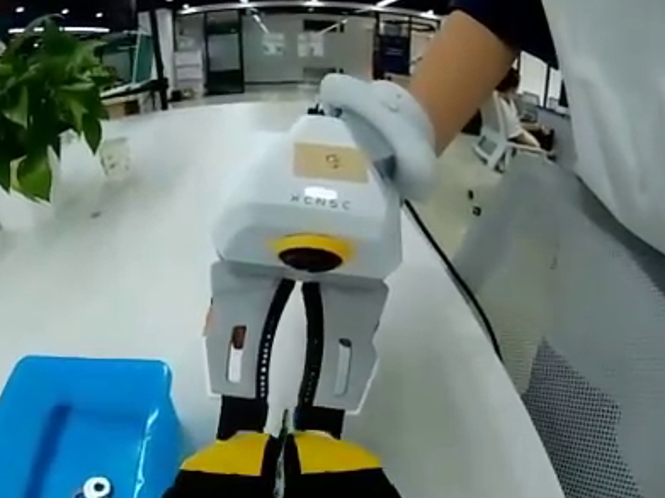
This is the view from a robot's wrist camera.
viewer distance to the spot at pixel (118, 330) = 27.9 cm
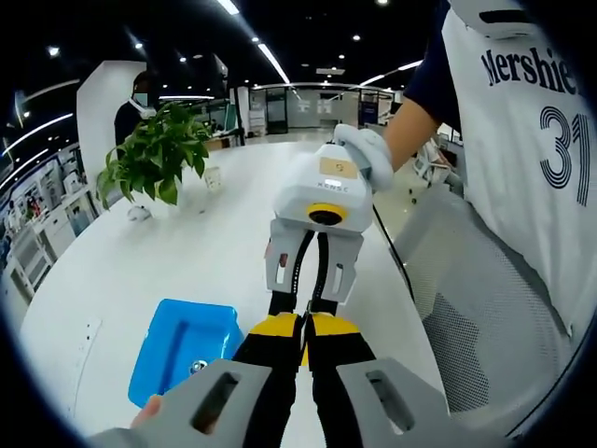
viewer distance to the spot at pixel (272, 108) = 561.6 cm
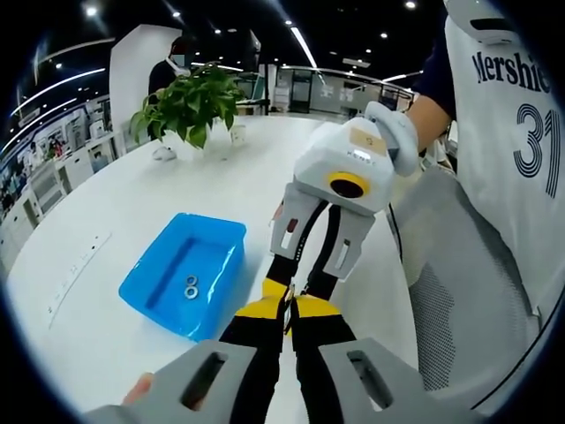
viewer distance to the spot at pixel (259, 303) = 9.7 cm
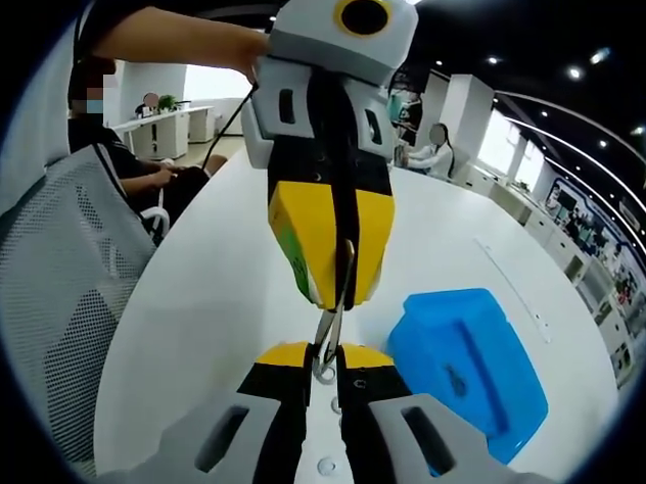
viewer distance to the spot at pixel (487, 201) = 79.2 cm
